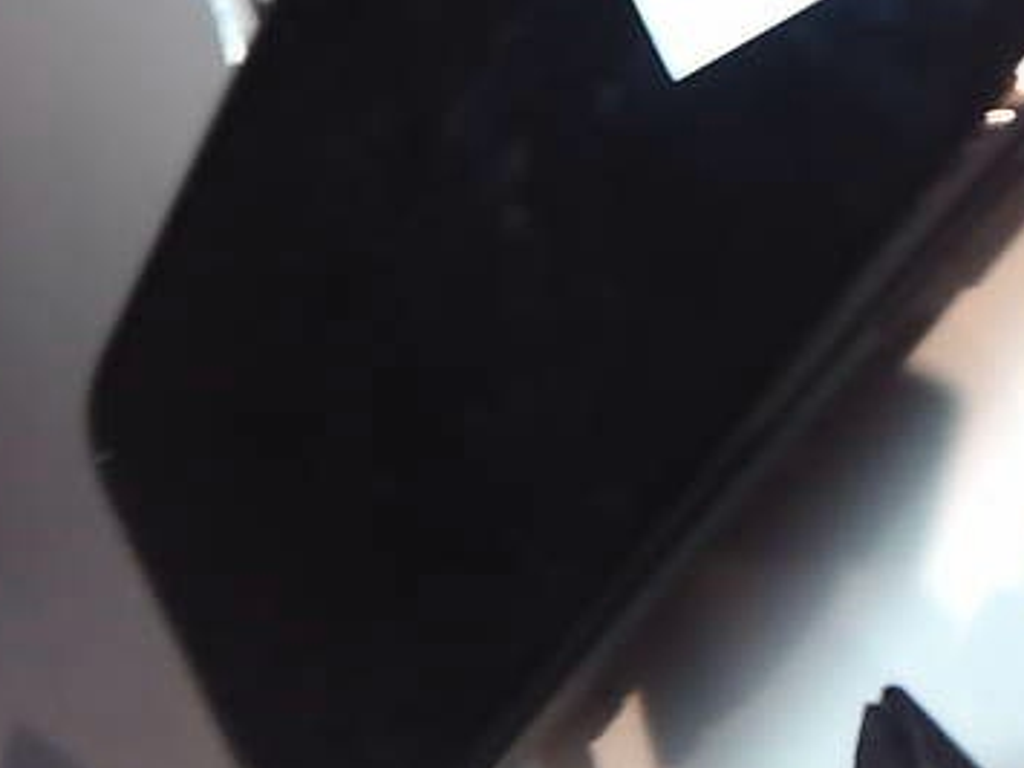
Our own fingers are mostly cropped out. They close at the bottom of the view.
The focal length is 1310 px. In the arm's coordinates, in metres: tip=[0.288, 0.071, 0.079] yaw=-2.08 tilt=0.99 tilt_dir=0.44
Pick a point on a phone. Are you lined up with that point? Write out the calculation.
Phone: pixel (742, 114)
Where the gripper would land if lowered vertically: (813, 612)
Offset right in the picture ≈ 0.010 m (measured in the arm's xy plane; from this camera angle, the point appears left of the landing spot)
Offset up in the picture ≈ 0.047 m
Picture right, in the arm's axes = (cos(yaw), sin(yaw)) = (cos(-2.08), sin(-2.08)) = (-0.487, -0.873)
Picture up, in the arm's axes = (-sin(yaw), cos(yaw)) = (0.873, -0.487)
Move = offset right × picture right + offset up × picture up = 0.010 × (-0.487, -0.873) + 0.047 × (0.873, -0.487) = (0.036, -0.032) m
New position = tip + move = (0.288, 0.071) + (0.036, -0.032) = (0.324, 0.039) m
Distance to move = √(0.036² + (-0.032)²) = 0.048 m
Lined up (within 0.02 m)? 0.048 ≥ 0.02, so no
